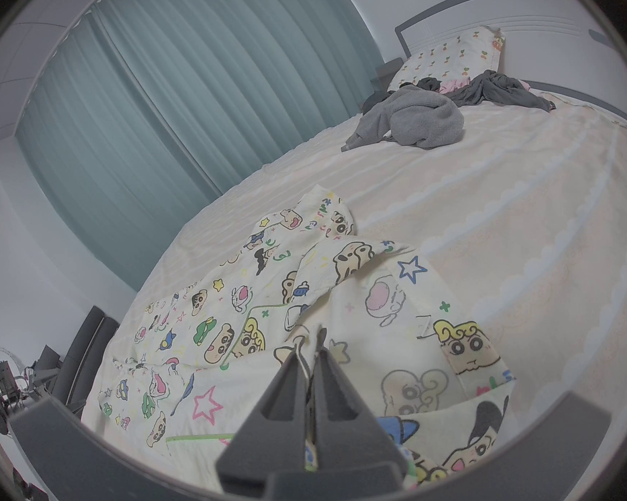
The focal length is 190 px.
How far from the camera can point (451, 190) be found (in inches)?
7.70

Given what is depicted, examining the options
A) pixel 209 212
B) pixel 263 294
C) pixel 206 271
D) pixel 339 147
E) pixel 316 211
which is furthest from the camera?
pixel 209 212

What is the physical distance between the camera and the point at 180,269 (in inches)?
19.46

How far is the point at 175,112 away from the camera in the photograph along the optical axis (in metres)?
0.943

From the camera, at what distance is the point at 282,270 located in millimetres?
214

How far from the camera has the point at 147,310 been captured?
38.5 centimetres

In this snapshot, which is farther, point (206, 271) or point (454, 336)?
point (206, 271)

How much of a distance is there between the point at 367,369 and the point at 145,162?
6.054 feet

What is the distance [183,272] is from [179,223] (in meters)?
1.295

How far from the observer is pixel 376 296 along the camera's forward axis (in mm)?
155

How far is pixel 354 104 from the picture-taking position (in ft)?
4.163

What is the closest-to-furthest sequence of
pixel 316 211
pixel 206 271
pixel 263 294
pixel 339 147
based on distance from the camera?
pixel 263 294 < pixel 316 211 < pixel 206 271 < pixel 339 147

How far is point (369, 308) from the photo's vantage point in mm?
148

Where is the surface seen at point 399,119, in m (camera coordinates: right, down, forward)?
(0.180, -0.272, 0.322)

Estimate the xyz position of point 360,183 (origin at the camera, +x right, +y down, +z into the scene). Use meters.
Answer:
(0.082, -0.117, 0.312)

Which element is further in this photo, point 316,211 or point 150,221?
point 150,221

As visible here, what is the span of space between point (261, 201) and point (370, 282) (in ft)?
1.494

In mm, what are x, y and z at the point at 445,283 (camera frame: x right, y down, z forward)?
(102, 25, 126)

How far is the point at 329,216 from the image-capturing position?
245 millimetres

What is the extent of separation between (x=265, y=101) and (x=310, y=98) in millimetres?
322

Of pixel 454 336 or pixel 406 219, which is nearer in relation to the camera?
pixel 454 336

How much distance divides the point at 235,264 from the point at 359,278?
203 millimetres

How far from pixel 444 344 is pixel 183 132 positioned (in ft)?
5.486
